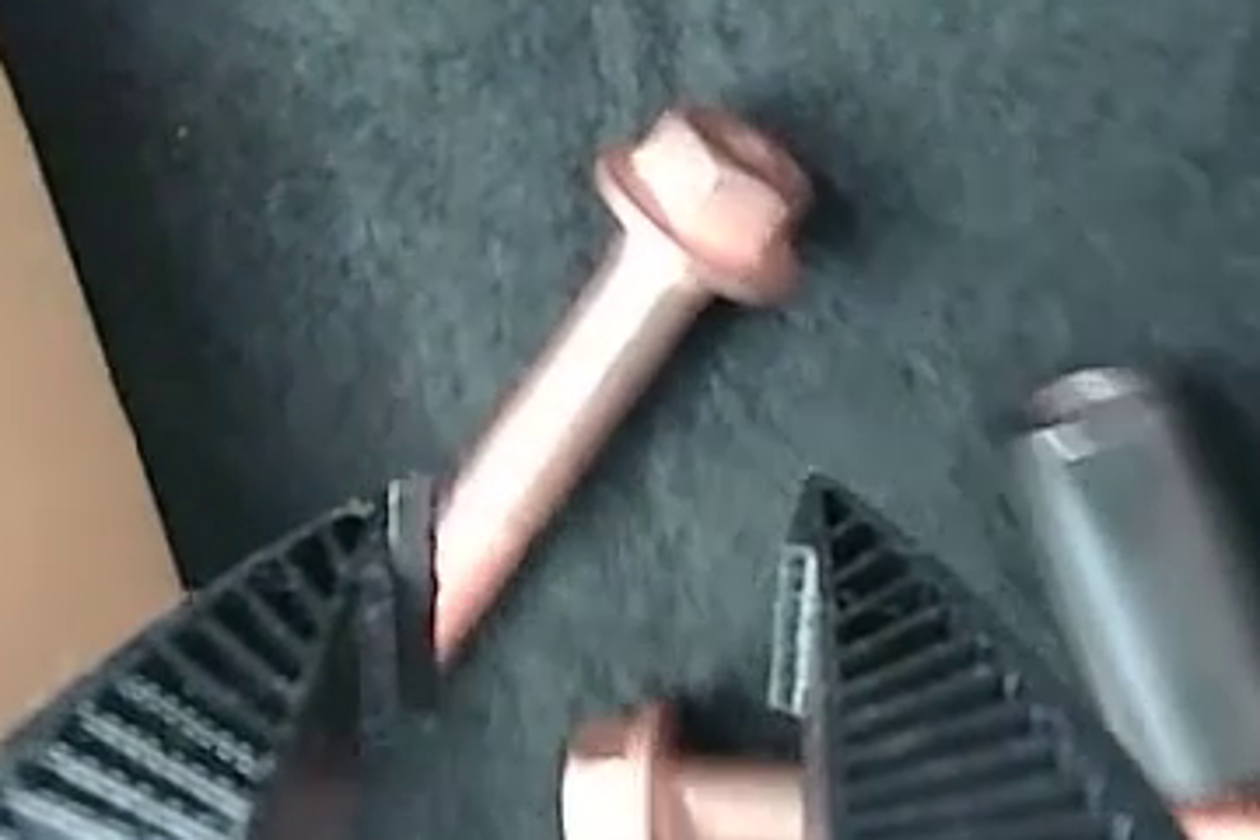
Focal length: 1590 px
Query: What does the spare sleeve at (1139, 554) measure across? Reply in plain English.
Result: Something like 1.8 cm.
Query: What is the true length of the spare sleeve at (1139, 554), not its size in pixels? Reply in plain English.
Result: Maybe 4.0 cm.
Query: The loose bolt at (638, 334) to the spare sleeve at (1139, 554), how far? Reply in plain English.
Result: I get 4.8 cm.
